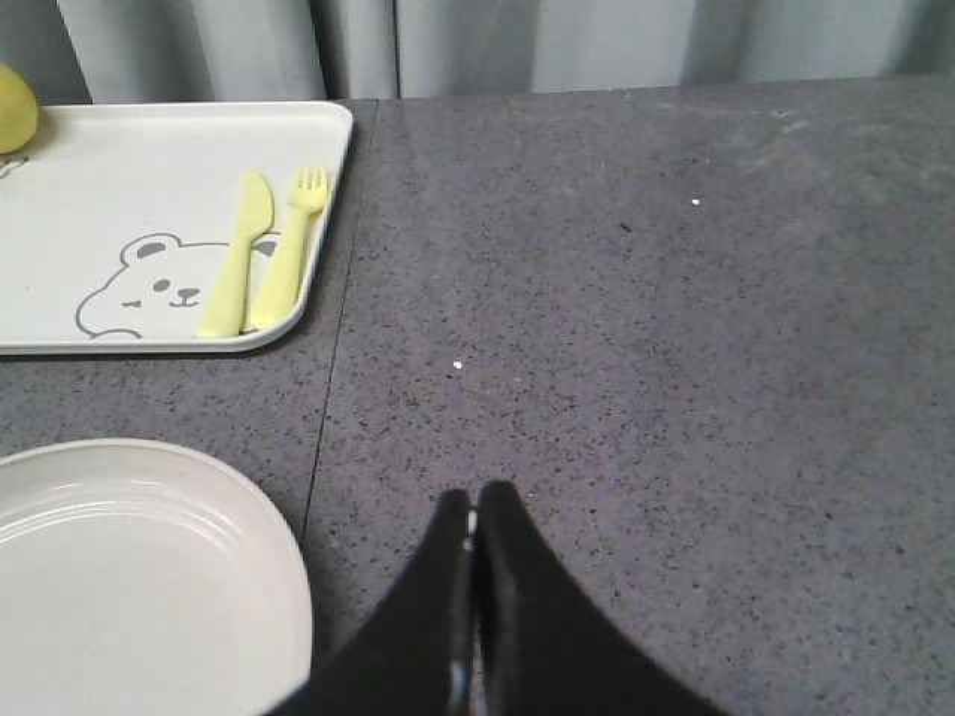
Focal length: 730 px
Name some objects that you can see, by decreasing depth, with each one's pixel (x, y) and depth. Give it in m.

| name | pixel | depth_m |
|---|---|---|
| white rectangular tray | [115, 221] | 0.476 |
| yellow fork | [278, 294] | 0.407 |
| yellow knife | [224, 312] | 0.399 |
| white round plate | [138, 576] | 0.297 |

